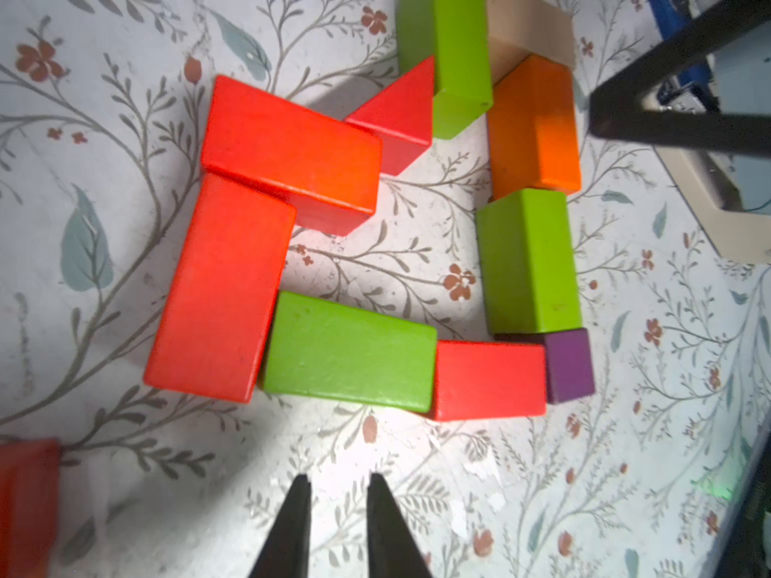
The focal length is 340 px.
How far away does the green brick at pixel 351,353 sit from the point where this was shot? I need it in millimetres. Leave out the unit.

111

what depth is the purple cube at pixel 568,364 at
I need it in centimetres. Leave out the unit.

15.1

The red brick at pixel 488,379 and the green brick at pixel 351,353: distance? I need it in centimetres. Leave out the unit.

6.2

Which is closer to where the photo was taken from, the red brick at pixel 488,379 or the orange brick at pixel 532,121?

red brick

